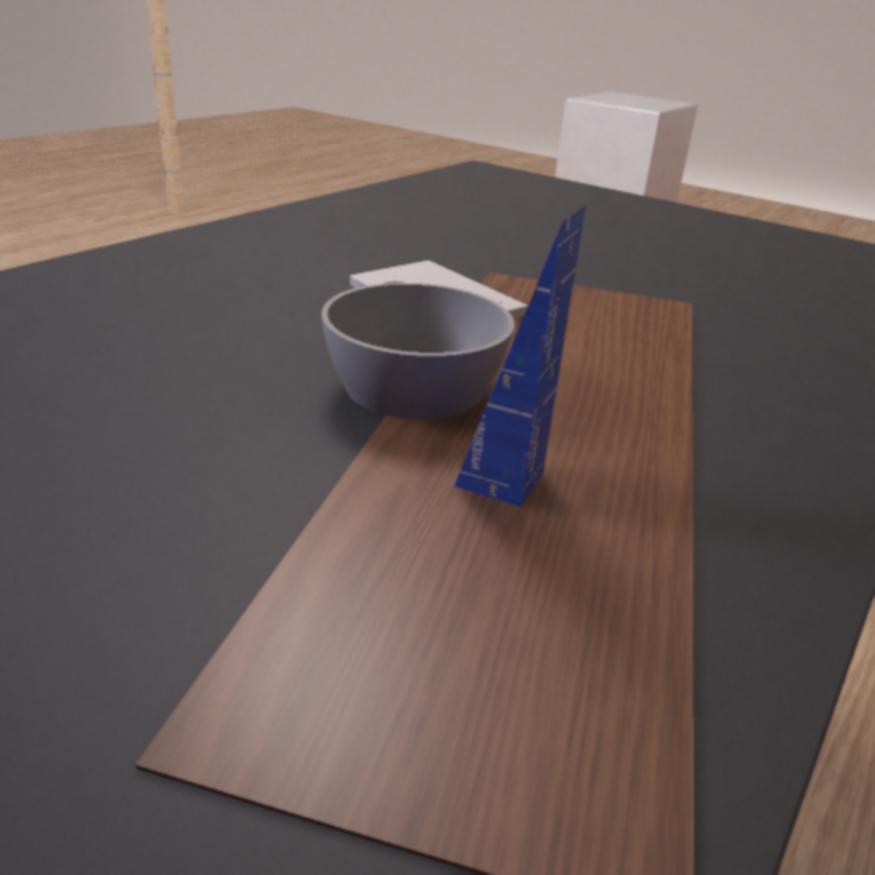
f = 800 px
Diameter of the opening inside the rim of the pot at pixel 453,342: 126 mm
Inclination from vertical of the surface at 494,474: 0°
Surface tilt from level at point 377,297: 82°
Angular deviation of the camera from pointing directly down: 60°
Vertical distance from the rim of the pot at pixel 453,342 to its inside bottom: 48 mm
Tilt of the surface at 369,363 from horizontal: 80°
